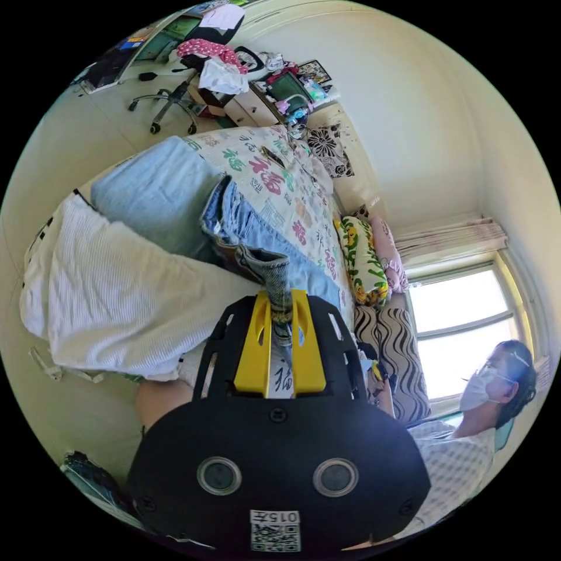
Question: What's the additional depth of the surface at 360,331 compared with the surface at 163,200 in millimetres? Reply in plain English.
Answer: 1145 millimetres behind.

Question: distance camera the surface at 276,171
Answer in millimetres. Reply in plain English.
Answer: Somewhere near 729 millimetres.

Question: camera to the surface at 261,213 distance pls
Answer in millimetres. Reply in plain English.
Answer: The surface at 261,213 sits about 546 millimetres away.

Question: Tell me whether the surface at 317,227 is closer to the camera than the surface at 189,194. Write 1 for yes and 0 for no.
Answer: 0

Question: For this image, determine the depth of the surface at 197,165. Answer in millimetres. Reply in plain English.
Answer: Somewhere near 270 millimetres.

